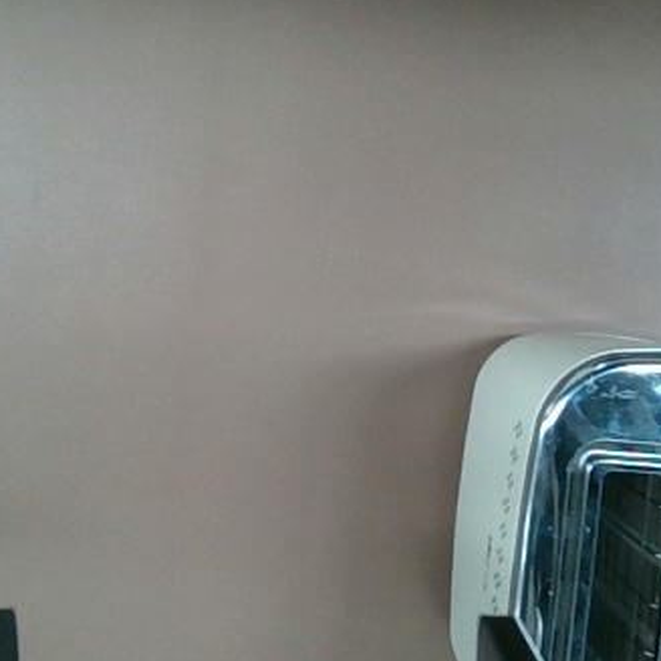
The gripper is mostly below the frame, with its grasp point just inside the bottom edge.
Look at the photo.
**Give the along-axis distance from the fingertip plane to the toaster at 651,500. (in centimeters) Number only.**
20.5

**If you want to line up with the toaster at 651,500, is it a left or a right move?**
right

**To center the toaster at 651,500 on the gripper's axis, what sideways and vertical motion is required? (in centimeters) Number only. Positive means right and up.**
17.9, -3.8

